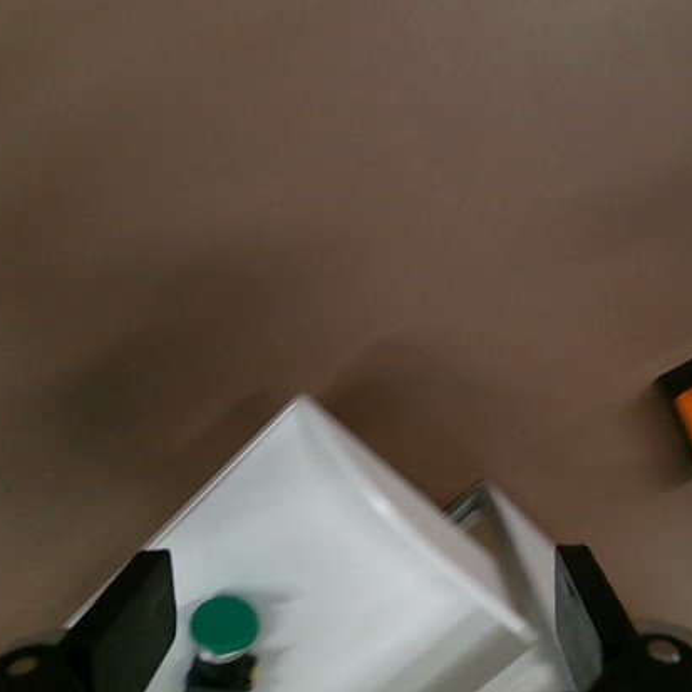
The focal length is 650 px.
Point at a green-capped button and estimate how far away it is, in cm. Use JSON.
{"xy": [227, 620], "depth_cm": 37.1}
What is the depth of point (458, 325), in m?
0.431
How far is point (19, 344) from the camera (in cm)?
41.0
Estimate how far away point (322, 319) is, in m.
0.423
